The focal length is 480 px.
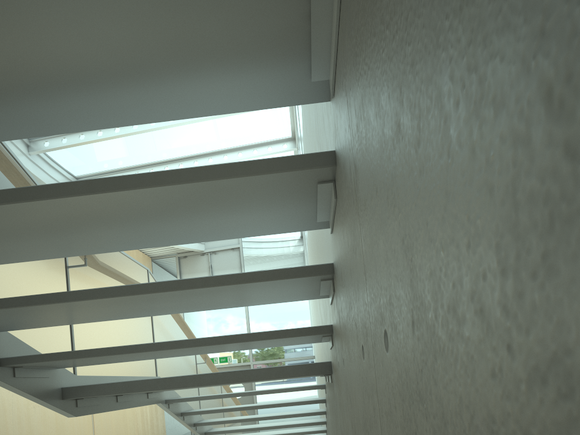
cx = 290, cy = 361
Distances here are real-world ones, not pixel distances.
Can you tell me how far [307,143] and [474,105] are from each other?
302cm

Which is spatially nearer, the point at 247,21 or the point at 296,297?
the point at 247,21

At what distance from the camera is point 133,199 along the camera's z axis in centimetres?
124

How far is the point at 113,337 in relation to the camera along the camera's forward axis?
353 centimetres

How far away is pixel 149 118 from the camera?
1154mm

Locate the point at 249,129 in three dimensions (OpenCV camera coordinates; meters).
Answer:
(-0.75, -4.28, 8.88)

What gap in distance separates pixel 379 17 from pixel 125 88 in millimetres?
734

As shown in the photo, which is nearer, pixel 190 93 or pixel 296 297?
pixel 190 93

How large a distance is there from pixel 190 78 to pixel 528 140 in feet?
3.29

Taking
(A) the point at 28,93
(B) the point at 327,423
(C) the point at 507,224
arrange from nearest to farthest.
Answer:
(C) the point at 507,224 → (A) the point at 28,93 → (B) the point at 327,423

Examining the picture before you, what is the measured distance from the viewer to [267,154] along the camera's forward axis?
9.52 m

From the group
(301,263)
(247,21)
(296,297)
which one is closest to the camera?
(247,21)

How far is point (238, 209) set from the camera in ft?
4.52

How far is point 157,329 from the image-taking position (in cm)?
456

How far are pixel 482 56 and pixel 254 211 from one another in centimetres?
121

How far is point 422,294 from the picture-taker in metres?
0.43

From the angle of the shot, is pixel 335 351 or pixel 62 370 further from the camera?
pixel 62 370

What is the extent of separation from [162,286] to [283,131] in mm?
8550

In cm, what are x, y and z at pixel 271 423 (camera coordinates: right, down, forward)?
(-24, 81, 626)

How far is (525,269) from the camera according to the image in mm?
227

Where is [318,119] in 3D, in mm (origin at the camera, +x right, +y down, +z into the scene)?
(99, -855, 1703)

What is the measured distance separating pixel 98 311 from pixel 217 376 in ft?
2.85

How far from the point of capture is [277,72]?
103 cm
